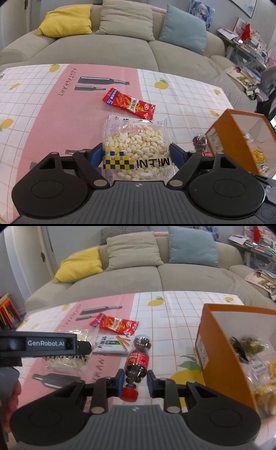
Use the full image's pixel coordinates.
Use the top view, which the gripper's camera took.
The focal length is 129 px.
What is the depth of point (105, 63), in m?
0.515
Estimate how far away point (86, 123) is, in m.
0.289
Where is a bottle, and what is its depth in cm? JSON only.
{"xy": [200, 143], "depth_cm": 19.5}
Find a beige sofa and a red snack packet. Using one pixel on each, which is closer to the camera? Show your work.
Beige sofa: pixel (103, 51), depth ≈ 57.7 cm
Red snack packet: pixel (128, 103), depth ≈ 34.8 cm
Depths: 34.8 < 57.7
Answer: red snack packet
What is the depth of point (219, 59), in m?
1.072
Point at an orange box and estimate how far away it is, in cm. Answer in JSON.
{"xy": [224, 137], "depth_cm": 26.2}
